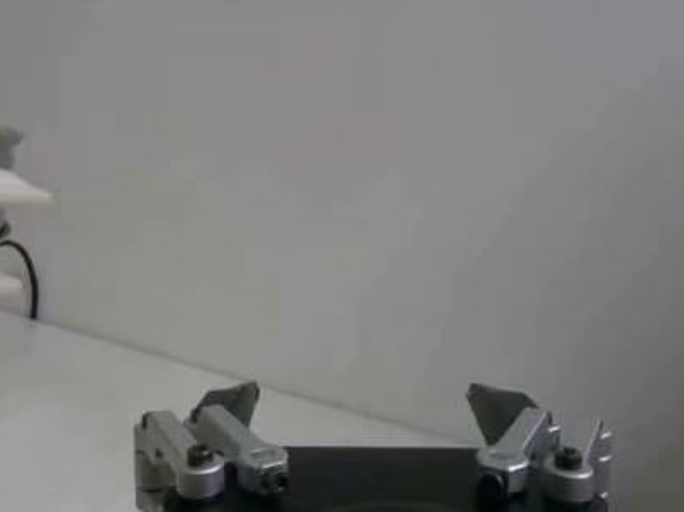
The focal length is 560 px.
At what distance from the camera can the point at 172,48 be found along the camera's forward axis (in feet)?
2.007

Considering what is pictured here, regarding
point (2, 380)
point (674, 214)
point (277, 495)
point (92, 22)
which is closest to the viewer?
point (277, 495)

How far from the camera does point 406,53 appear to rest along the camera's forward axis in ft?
1.905

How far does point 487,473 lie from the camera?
14.9 centimetres

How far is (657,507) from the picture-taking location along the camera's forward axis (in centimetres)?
59.2

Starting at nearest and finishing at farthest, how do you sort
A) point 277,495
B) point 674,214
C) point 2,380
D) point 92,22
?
point 277,495 → point 2,380 → point 674,214 → point 92,22

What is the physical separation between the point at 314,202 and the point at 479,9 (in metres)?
0.260

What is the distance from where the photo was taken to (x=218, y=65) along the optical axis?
0.607m

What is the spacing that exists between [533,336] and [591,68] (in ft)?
0.916

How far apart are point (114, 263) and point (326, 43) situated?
0.345m

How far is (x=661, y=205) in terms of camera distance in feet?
1.839

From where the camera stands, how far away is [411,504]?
5.49 inches

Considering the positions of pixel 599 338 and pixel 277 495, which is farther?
pixel 599 338

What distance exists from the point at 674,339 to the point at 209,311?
1.639ft

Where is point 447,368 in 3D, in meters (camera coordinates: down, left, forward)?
(0.123, -0.114, 0.606)

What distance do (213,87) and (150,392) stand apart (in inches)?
12.99

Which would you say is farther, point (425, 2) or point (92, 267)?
point (92, 267)

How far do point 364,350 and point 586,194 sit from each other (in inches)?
11.22

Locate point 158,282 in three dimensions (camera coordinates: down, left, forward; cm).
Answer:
(3.0, 21.1, 63.8)

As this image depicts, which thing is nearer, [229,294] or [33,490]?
[33,490]

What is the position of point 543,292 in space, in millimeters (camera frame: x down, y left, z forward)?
(38, -212, 584)

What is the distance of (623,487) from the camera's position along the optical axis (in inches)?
23.42

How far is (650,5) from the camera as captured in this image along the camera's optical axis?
0.546 metres
